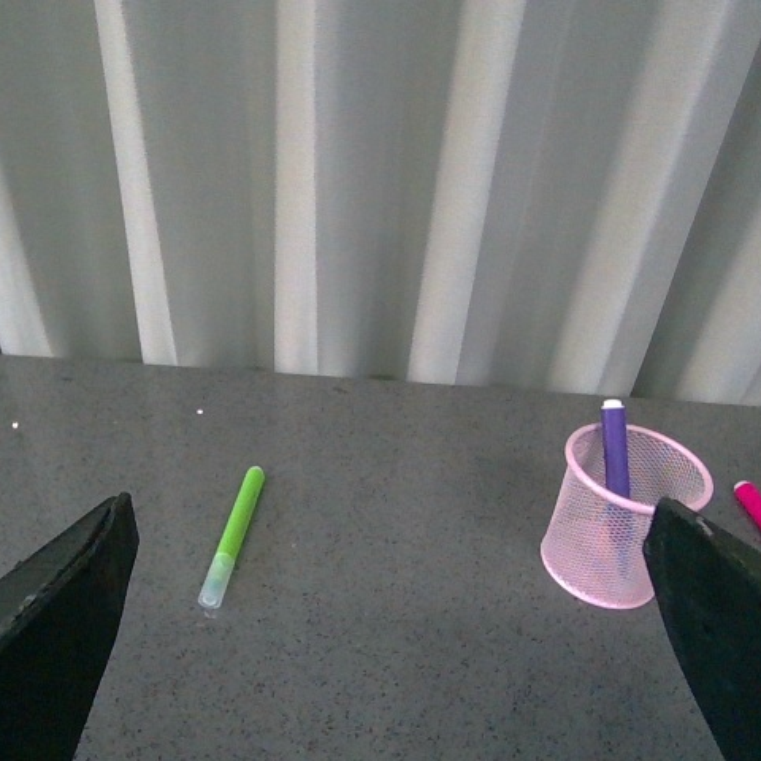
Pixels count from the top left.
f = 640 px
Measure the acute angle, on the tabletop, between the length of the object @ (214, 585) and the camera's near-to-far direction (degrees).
2 degrees
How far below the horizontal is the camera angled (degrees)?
30 degrees
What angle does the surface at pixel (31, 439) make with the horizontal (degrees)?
0 degrees
